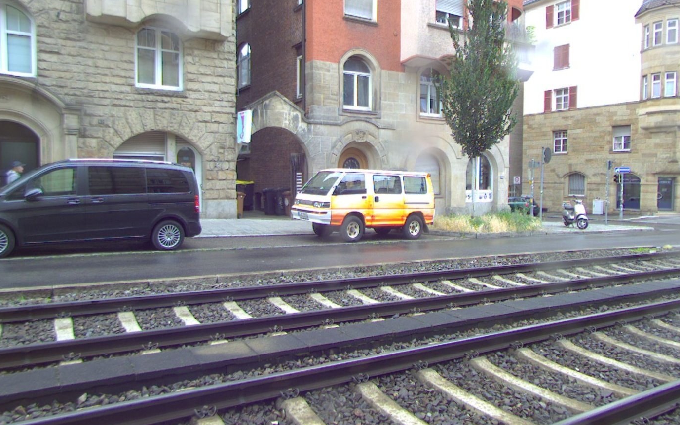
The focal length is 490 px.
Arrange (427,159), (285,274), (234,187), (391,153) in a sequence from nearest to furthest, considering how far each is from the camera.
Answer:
(285,274), (234,187), (391,153), (427,159)

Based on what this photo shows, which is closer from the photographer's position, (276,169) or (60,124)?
(60,124)

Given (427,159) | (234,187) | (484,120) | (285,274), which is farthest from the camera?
(427,159)

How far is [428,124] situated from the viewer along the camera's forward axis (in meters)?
20.8

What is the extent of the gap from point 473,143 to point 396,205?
4.68 metres

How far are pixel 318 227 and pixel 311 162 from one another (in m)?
4.13

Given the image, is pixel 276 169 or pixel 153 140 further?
pixel 276 169

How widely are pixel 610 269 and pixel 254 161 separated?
609 inches

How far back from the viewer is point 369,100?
19388mm

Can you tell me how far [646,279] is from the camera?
8271 mm

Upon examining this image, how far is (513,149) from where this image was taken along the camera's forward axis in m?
46.0

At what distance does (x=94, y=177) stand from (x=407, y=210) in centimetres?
866

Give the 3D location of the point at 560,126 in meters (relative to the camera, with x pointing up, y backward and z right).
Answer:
(6.56, -38.94, 17.45)

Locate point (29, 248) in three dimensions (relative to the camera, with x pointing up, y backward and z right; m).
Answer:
(-0.69, -9.67, -6.29)

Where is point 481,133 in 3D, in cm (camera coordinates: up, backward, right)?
(264, -1687, 486)

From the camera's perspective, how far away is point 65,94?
1334 cm

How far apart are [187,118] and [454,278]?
10301mm

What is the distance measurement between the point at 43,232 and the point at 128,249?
1.60 m

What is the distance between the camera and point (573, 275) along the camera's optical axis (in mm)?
9691

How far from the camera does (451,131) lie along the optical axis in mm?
17433

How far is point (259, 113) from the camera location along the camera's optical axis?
16.6 metres

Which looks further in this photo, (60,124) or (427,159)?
(427,159)

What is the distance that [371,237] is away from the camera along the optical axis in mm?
13479
